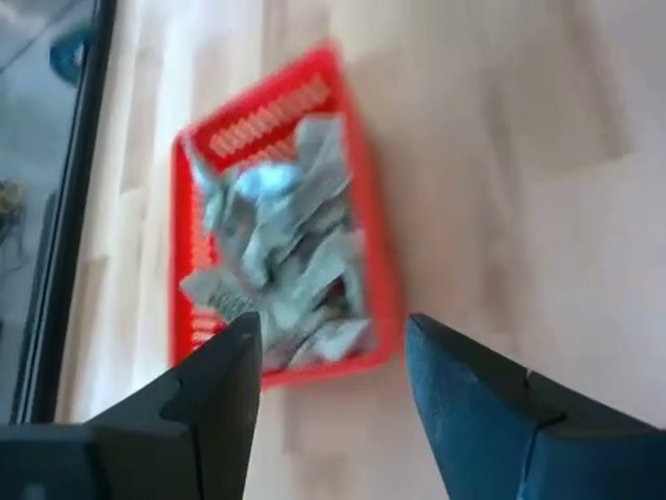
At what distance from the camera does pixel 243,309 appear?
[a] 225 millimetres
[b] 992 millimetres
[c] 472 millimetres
a
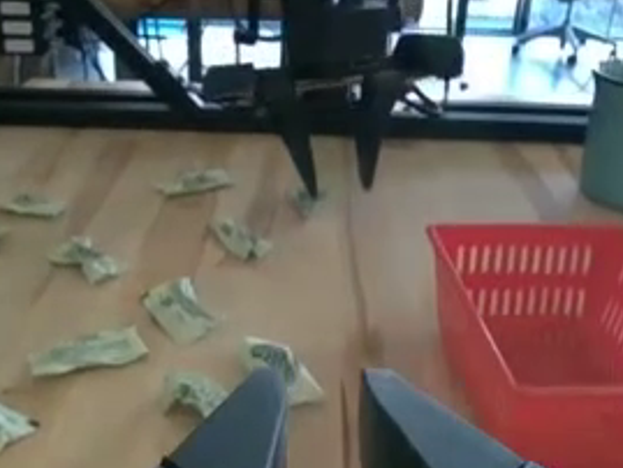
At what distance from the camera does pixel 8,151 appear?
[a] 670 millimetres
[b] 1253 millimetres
a
